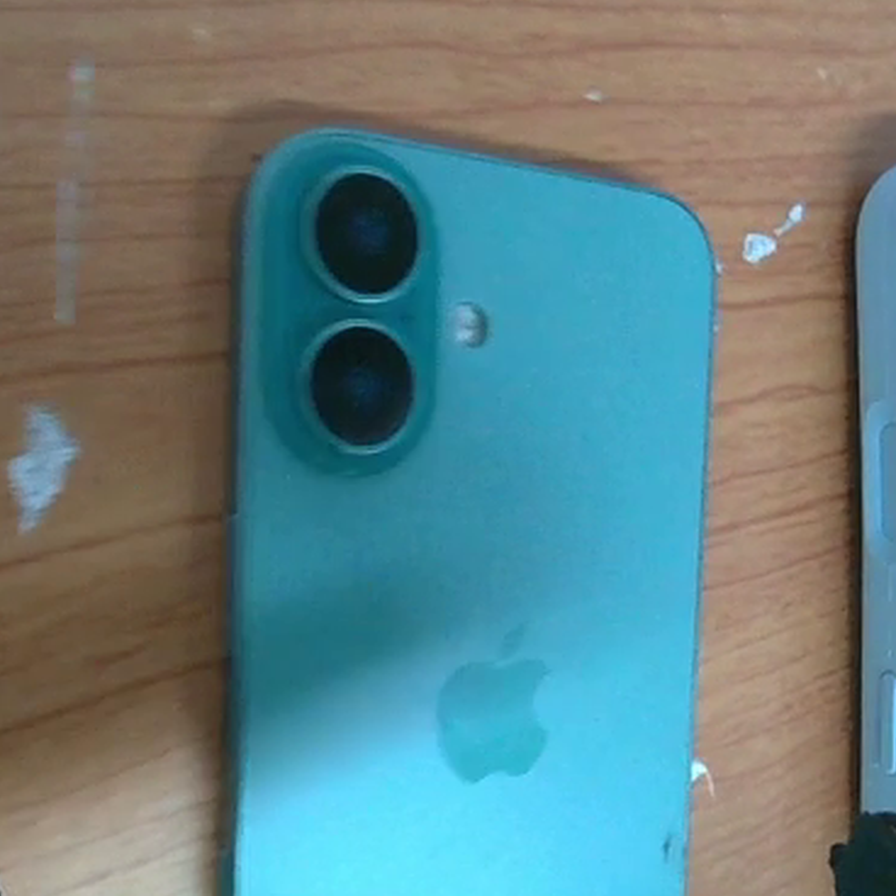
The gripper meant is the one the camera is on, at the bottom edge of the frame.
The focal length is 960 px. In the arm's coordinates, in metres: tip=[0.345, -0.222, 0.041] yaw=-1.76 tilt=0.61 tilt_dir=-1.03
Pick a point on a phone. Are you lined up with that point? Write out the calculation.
Phone: at (473, 329)
Where the gripper would land if lowered vertically: (320, 803)
Error right in the image ≈ 0.021 m
Error up in the image ≈ 0.059 m
Image right, in the arm's axes = (cos(yaw), sin(yaw)) = (cos(-1.76), sin(-1.76)) = (-0.188, -0.982)
Image up, in the arm's axes = (-sin(yaw), cos(yaw)) = (0.982, -0.188)
Move = error right * image right + error up * image up = 0.021 * (-0.188, -0.982) + 0.059 * (0.982, -0.188) = (0.054, -0.032) m
New position = tip + move = (0.345, -0.222) + (0.054, -0.032) = (0.399, -0.254) m
Length of the move = sqrt(0.054^2 + (-0.032)^2) = 0.063 m
Lined up (within 0.02 m)? 0.063 >= 0.02, so no
